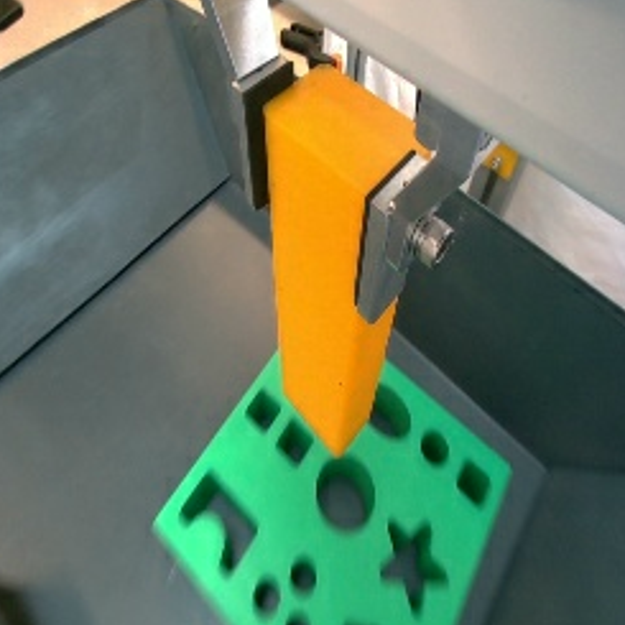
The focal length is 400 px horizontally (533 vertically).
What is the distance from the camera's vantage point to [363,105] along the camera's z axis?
131 millimetres

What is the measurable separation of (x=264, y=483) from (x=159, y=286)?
25.4 centimetres

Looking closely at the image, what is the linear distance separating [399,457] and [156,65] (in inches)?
19.18

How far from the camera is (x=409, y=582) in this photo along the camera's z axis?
36.1cm

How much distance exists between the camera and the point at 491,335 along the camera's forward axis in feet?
1.36

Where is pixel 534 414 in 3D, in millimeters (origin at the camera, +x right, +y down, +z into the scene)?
(226, 78, 410)

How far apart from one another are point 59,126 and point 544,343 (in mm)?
568

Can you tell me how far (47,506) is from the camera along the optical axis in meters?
0.38

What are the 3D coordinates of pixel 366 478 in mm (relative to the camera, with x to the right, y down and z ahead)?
(50, 116, 372)

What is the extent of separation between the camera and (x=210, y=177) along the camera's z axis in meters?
0.57

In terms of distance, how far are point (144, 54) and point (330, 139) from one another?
0.51 metres

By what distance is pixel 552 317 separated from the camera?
1.212 ft

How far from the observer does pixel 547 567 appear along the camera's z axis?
1.167ft

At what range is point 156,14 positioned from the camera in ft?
1.75

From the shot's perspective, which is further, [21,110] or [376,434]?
[21,110]

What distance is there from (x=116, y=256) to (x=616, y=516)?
22.39 inches

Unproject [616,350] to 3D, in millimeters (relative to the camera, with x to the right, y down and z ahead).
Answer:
(259, 25, 344)

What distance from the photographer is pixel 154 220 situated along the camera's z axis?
1.734 feet

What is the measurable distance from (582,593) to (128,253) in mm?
544

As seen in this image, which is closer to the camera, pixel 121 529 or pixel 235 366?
pixel 121 529

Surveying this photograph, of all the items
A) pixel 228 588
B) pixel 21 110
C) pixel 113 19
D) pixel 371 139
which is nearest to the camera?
pixel 371 139

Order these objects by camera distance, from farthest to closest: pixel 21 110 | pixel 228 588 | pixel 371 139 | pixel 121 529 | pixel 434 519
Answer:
1. pixel 21 110
2. pixel 121 529
3. pixel 434 519
4. pixel 228 588
5. pixel 371 139

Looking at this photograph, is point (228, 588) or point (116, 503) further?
point (116, 503)
